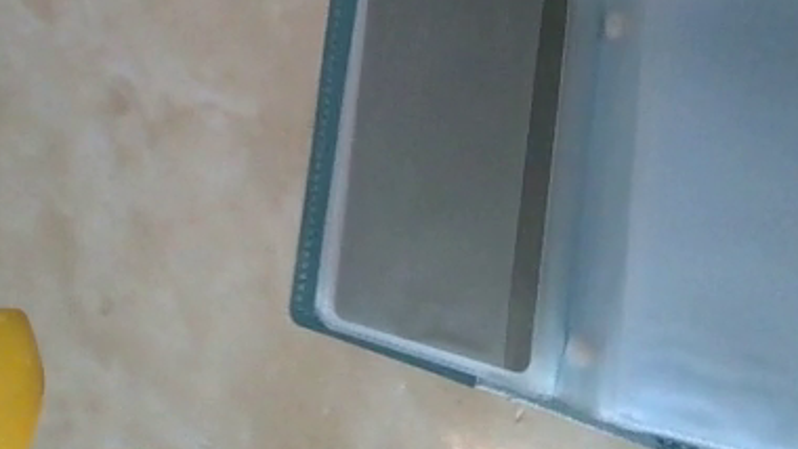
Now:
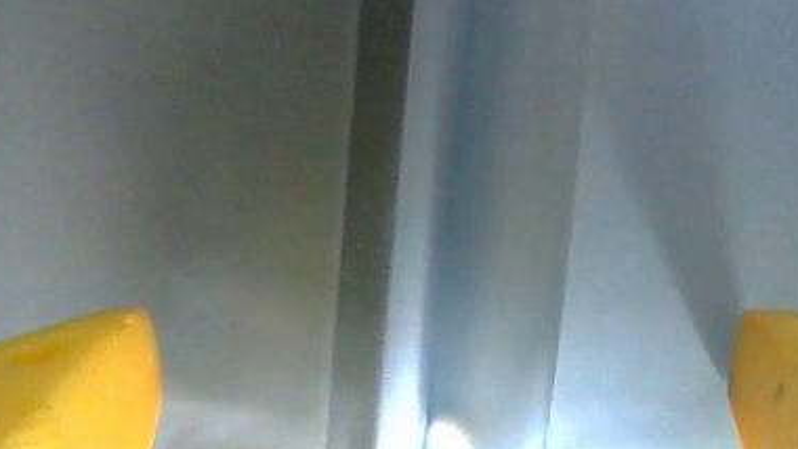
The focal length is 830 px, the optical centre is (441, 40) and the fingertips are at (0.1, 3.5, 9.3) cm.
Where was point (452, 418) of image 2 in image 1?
[578, 338]
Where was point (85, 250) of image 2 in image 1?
[396, 222]
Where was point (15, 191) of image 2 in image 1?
[369, 191]
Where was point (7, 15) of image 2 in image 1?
[376, 103]
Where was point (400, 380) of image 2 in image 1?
[547, 306]
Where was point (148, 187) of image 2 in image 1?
[428, 189]
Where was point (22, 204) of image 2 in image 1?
[371, 198]
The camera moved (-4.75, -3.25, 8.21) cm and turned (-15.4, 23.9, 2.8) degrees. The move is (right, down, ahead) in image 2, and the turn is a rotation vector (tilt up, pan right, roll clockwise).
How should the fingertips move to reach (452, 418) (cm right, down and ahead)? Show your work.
Same point in image 1: (578, 338)
Lens distortion: small
Corrected for the turn = (578, 338) rotated by (15.4, -23.9, -2.8) degrees = (235, 105)
Shift in y = 105 - 418 = -313 px
Pixels from centre = 105 - 40 = 65 px
Depth = (focal length * move down - pixels from centre * move ahead) / shift = (830 * (-3.25) - 65 * 8.21) / (-313) = (-2697.5 - 533.65) / (-313) = -3231.15 / (-313) = 10.3 cm
Right of the camera = (x - centre x) * depth / focal length = (452 - 441) * 10.3 / 830 = 0.1 cm
Down from the camera = (y - centre y) * depth / focal length = (418 - 40) * 10.3 / 830 = 4.7 cm
From the fingertips = (right, down, depth) - fingertips = (0.1, 4.7, 10.3) - (0.1, 3.5, 9.3) = (0.0, 1.2, 1.0) cm
Between the fingers? maybe
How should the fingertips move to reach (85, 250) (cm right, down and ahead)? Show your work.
Same point in image 1: (396, 222)
Lens distortion: small
Corrected for the turn = (396, 222) rotated by (15.4, -23.9, -2.8) degrees = (27, 12)
Shift in y = 12 - 250 = -238 px
Pixels from centre = 12 - 40 = -28 px
Depth = (focal length * move down - pixels from centre * move ahead) / shift = (830 * (-3.25) - (-28) * 8.21) / (-238) = (-2697.5 - (-229.88)) / (-238) = -2467.62 / (-238) = 10.4 cm
Right of the camera = (x - centre x) * depth / focal length = (85 - 441) * 10.4 / 830 = -4.5 cm
Down from the camera = (y - centre y) * depth / focal length = (250 - 40) * 10.4 / 830 = 2.6 cm
From the fingertips = (right, down, depth) - fingertips = (-4.5, 2.6, 10.4) - (0.1, 3.5, 9.3) = (-4.6, -0.9, 1.1) cm
Between the fingers? maybe
